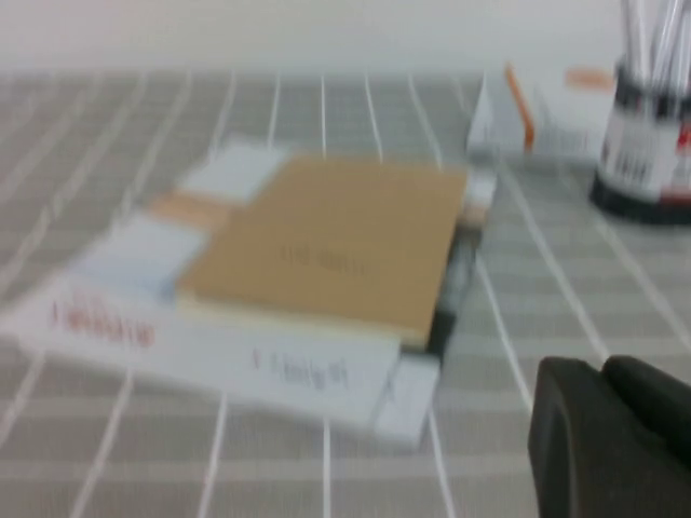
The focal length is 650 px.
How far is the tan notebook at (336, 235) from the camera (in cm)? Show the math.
Real span ≈ 14.6 cm
Edges: (232, 213), (446, 260)
Span in pixels = √((446 - 232)² + (260 - 213)²) = 219 px
Distance = focal length · real span / span in pixels = 650 · 14.6 / 219 = 43.3 cm
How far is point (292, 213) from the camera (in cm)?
44.0
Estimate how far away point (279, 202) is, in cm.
45.4
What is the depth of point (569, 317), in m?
0.368
